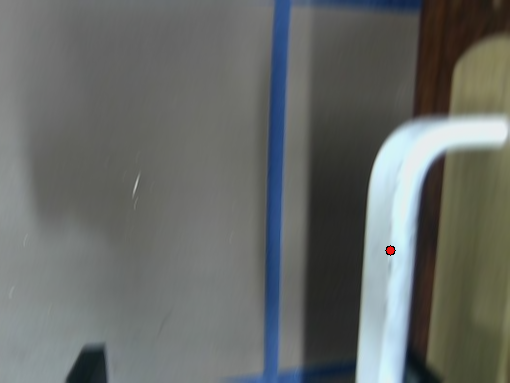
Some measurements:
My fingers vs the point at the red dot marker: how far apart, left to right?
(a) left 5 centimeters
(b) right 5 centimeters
b

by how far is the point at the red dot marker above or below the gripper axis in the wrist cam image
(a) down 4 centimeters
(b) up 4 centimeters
b

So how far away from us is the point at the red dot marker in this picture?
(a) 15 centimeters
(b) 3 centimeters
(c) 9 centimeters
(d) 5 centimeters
a

